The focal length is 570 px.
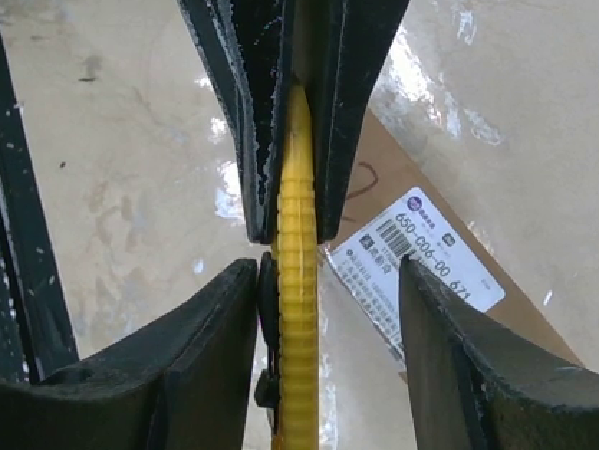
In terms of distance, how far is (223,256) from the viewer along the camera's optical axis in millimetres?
406

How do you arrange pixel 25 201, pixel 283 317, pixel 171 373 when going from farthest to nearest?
pixel 25 201 > pixel 283 317 > pixel 171 373

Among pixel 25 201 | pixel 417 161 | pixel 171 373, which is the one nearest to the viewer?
pixel 171 373

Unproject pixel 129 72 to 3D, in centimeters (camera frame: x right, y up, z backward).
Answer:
(-13.1, 11.8, -44.1)

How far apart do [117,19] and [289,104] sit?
1.241 feet

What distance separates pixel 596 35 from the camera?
36.1 centimetres

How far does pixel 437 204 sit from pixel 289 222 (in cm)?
19.3

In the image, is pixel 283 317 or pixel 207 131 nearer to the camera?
pixel 283 317

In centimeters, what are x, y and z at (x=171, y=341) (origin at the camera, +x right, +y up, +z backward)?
(-2.0, -1.9, -9.2)

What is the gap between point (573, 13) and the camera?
1.200 feet

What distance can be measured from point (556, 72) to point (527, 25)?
39mm

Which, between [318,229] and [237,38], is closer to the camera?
[237,38]

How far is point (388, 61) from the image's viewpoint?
39.3cm

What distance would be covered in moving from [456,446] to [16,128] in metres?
0.465

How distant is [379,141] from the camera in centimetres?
31.6

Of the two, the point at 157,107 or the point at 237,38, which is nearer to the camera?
the point at 237,38

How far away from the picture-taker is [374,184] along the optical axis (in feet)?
1.031

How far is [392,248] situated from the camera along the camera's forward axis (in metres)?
0.308

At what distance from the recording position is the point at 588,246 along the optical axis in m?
0.349

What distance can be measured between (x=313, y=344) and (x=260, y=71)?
6.0 cm

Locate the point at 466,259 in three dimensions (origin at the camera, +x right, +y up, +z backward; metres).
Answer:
(0.089, -0.018, -0.298)

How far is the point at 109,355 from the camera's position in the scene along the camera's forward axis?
0.287 ft

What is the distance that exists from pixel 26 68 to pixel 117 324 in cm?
22.2
